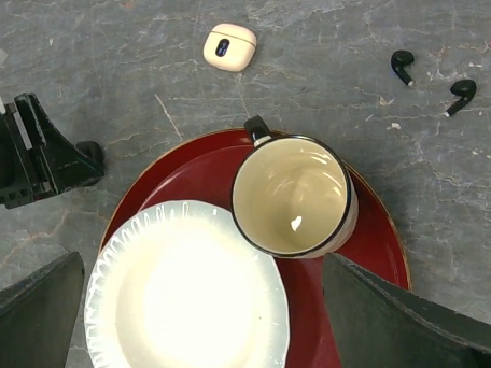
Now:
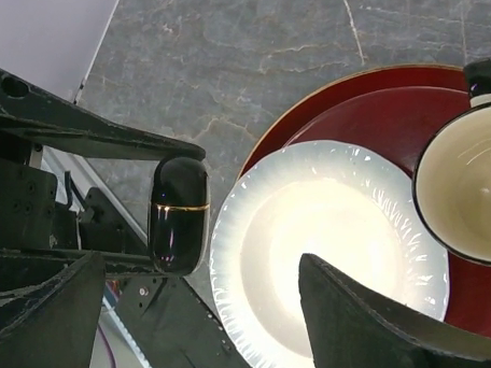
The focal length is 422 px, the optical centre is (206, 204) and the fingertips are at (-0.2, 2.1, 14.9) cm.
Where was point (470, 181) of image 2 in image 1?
[278, 207]
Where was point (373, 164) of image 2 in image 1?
[206, 211]
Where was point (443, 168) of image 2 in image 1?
[253, 198]
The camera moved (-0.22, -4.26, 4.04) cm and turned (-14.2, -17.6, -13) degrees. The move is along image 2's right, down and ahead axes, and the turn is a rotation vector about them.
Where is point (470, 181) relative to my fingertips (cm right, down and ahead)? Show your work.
In image 1: (278, 207)
Lens distortion: small
With the camera's turn undone = (278, 207) rotated by (14.2, 17.6, 13) degrees = (437, 130)
Parallax in y = 130 - 181 = -51 px
Pixels from centre = 130 - 204 = -74 px
Depth = (focal length * move down - pixels from centre * move ahead) / parallax = (422 * (-4.26) - (-74) * 4.04) / (-51) = (-1797.72 - (-298.96)) / (-51) = -1498.76 / (-51) = 29.4 cm
Right of the camera: about 18.6 cm
Down from the camera: about -1.6 cm
Offset = (right, down, depth) - fingertips = (18.6, -1.6, 29.4) - (-0.2, 2.1, 14.9) = (18.8, -3.7, 14.5) cm
Between the fingers? no
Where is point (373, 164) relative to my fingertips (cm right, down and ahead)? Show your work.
In image 1: (206, 211)
Lens distortion: small
With the camera's turn undone = (206, 211) rotated by (14.2, 17.6, 13) degrees = (352, 118)
Parallax in y = 118 - 164 = -46 px
Pixels from centre = 118 - 204 = -86 px
Depth = (focal length * move down - pixels from centre * move ahead) / parallax = (422 * (-4.26) - (-86) * 4.04) / (-46) = (-1797.72 - (-347.44)) / (-46) = -1450.28 / (-46) = 31.5 cm
Right of the camera = (x - centre x) * depth / focal length = (373 - 206) * 31.5 / 422 = 12.5 cm
Down from the camera = (y - centre y) * depth / focal length = (164 - 204) * 31.5 / 422 = -3.0 cm
Offset = (right, down, depth) - fingertips = (12.5, -3.0, 31.5) - (-0.2, 2.1, 14.9) = (12.7, -5.1, 16.6) cm
Between the fingers? no
